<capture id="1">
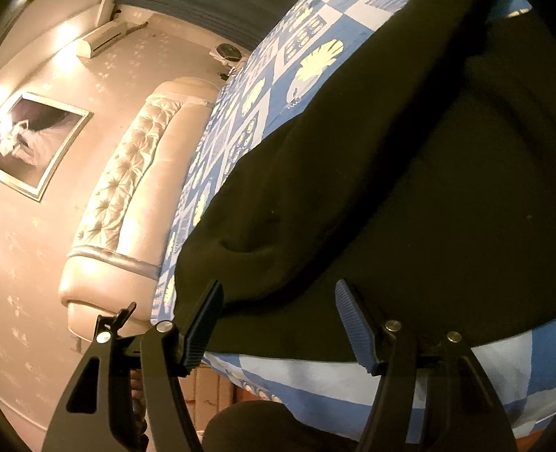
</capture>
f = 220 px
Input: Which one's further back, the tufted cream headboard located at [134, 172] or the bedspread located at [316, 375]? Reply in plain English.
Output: The tufted cream headboard sits farther back.
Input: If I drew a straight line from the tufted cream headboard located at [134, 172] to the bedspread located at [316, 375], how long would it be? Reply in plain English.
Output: Estimated: 135.6 cm.
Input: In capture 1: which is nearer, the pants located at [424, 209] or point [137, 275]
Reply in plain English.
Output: Looks like the pants located at [424, 209].
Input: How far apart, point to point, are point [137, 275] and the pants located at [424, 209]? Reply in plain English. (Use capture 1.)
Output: It comes to 109.3 cm.
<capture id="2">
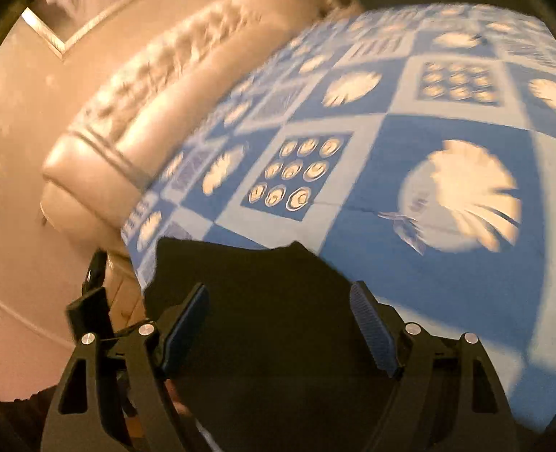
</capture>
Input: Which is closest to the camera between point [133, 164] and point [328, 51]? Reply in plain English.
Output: Should be point [328, 51].
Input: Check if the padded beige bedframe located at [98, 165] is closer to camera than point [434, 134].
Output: No.
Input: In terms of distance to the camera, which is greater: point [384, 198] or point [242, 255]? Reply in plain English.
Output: Point [242, 255] is further away.
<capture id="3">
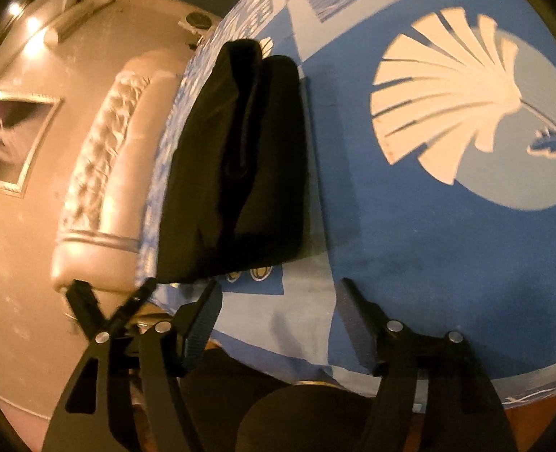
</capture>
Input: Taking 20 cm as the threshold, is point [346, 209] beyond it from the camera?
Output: No.
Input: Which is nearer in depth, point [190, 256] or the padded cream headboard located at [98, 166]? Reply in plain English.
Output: Point [190, 256] is closer.
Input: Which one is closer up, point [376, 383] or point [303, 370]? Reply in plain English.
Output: The closer one is point [376, 383].
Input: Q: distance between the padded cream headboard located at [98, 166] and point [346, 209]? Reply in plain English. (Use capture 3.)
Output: That's roughly 141.3 cm.
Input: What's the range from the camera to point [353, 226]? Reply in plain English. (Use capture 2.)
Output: 21.3 cm.
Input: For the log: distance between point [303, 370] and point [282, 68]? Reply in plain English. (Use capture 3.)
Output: It comes to 21.6 cm.
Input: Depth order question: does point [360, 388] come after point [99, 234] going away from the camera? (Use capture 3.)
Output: No.
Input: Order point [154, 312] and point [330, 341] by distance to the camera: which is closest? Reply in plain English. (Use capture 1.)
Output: That would be point [330, 341].
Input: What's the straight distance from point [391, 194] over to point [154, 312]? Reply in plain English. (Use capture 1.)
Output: Somewhere around 98.5 cm.
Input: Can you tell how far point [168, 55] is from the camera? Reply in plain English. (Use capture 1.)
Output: About 173.3 cm from the camera.
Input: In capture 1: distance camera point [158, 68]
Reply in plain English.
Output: About 161.8 cm from the camera.
